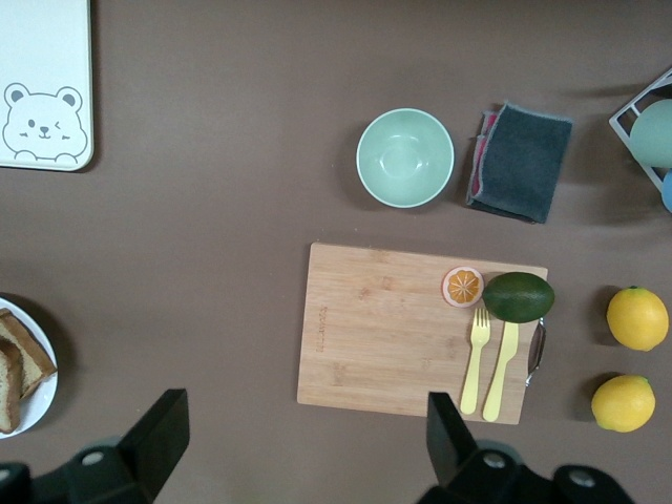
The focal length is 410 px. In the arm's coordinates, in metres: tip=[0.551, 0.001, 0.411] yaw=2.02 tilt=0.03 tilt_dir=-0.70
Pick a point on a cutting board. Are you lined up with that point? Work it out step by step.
Cutting board: at (383, 341)
Where the gripper would land: (336, 259)
Error right in the picture: about 0.066 m
Error up in the picture: about -0.118 m
Picture right, in the arm's axes = (cos(yaw), sin(yaw)) = (cos(2.02), sin(2.02)) = (-0.434, 0.901)
Picture up, in the arm's axes = (-sin(yaw), cos(yaw)) = (-0.901, -0.434)
Move = error right * picture right + error up * picture up = 0.066 * (-0.434, 0.901) + (-0.118) * (-0.901, -0.434) = (0.078, 0.111) m
Target = tip + move = (0.551, 0.001) + (0.078, 0.111) = (0.629, 0.112) m
Length of the move = sqrt(0.078^2 + 0.111^2) = 0.136 m
Lined up (within 0.02 m)? 0.136 >= 0.02, so no
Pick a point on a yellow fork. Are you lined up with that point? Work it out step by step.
Yellow fork: at (481, 319)
Where the gripper would land: (336, 259)
Error right in the picture: about 0.201 m
Error up in the picture: about -0.083 m
Picture right, in the arm's axes = (cos(yaw), sin(yaw)) = (cos(2.02), sin(2.02)) = (-0.434, 0.901)
Picture up, in the arm's axes = (-sin(yaw), cos(yaw)) = (-0.901, -0.434)
Move = error right * picture right + error up * picture up = 0.201 * (-0.434, 0.901) + (-0.083) * (-0.901, -0.434) = (-0.012, 0.217) m
Target = tip + move = (0.551, 0.001) + (-0.012, 0.217) = (0.539, 0.218) m
Length of the move = sqrt((-0.012)^2 + 0.217^2) = 0.217 m
Lined up (within 0.02 m)? 0.217 >= 0.02, so no
